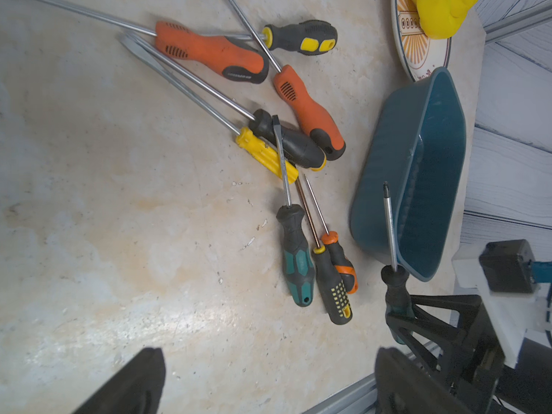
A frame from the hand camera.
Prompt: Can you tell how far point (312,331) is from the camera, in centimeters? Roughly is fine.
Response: 29 centimeters

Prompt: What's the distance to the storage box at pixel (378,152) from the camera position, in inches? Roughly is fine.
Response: 12 inches

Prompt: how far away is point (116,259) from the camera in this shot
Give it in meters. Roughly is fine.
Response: 0.16 meters

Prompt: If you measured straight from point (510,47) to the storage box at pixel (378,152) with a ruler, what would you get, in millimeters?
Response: 631 millimeters

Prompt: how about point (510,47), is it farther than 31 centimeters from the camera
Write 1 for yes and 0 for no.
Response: 1

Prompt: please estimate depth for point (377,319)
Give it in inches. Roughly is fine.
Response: 16 inches

